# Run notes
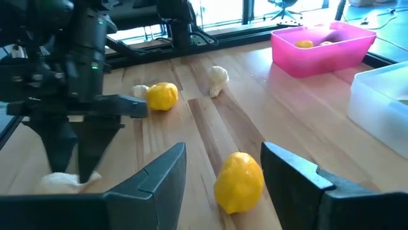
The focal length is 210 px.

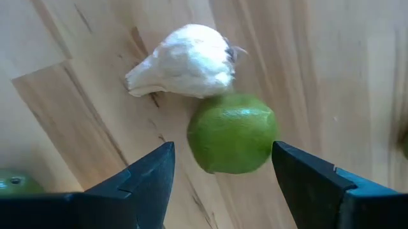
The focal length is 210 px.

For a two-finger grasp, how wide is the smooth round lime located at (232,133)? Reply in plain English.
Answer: The span of the smooth round lime located at (232,133) from edge to edge is 49 mm.
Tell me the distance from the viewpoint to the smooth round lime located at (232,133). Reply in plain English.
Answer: The image puts the smooth round lime located at (232,133) at a depth of 105 mm.
